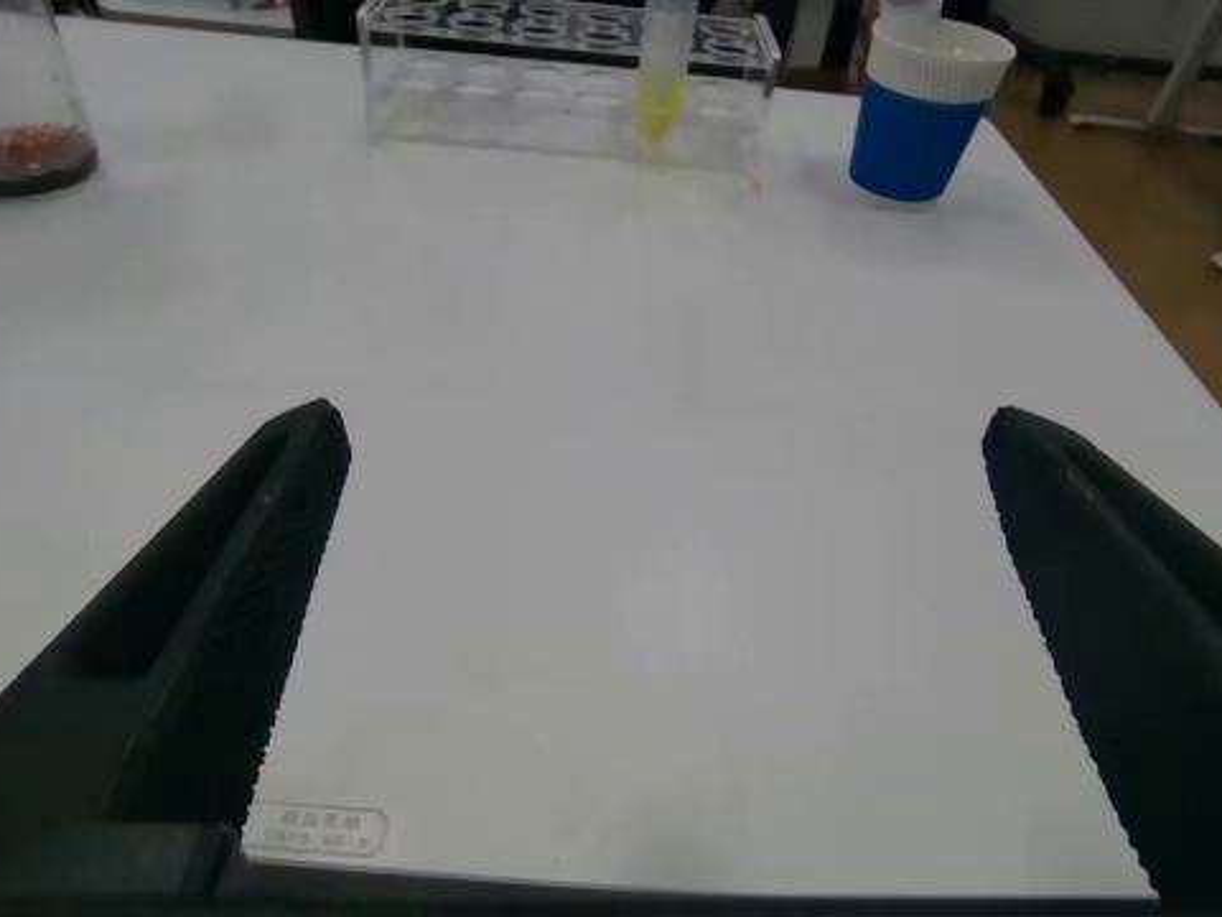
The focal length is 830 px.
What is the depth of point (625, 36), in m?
0.51
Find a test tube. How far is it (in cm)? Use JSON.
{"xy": [670, 39], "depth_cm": 47.5}
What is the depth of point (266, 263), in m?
0.40
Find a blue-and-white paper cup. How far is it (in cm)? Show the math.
Location: (935, 67)
Edges: (863, 101), (978, 119)
Apparent span = √((978 - 863)² + (119 - 101)²) = 116 px
Physical span ≈ 6.4 cm
Depth = focal length · physical span / apparent span = 830 · 6.4 / 116 = 45.8 cm
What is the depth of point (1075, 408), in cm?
36.8
